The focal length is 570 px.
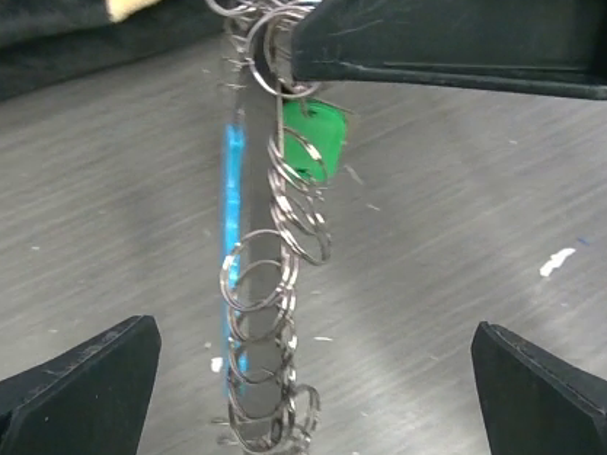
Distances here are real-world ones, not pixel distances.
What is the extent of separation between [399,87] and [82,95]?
0.721ft

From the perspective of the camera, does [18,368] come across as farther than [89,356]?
Yes

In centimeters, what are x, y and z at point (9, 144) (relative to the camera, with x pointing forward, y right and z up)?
(37.2, -18.7, 5.2)

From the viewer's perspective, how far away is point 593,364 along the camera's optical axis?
35.9cm

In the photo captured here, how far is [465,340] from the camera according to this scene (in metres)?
0.36

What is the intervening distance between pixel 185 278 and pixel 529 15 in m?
0.26

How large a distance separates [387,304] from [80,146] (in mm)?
223

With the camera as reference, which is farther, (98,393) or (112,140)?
(112,140)

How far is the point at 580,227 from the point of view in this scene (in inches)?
15.55

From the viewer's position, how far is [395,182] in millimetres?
392

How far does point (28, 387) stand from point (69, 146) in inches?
12.23

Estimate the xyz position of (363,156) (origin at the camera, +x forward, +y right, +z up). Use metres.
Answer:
(0.397, 0.041, 0.049)

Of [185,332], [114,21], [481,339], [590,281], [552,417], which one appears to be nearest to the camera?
[552,417]

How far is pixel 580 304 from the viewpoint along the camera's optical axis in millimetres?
374

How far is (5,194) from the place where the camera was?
36.0 centimetres

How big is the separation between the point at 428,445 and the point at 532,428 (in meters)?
0.25

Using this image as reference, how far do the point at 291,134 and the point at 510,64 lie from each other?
0.213 feet

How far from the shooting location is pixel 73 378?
0.10 metres

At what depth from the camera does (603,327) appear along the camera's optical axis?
369 mm

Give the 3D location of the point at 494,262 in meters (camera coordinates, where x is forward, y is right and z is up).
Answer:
(0.378, 0.128, -0.024)

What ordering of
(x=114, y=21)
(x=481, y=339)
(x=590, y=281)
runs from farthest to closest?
(x=590, y=281), (x=114, y=21), (x=481, y=339)

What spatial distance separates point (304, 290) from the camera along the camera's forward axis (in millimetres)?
358

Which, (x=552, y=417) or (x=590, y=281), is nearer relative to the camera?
(x=552, y=417)
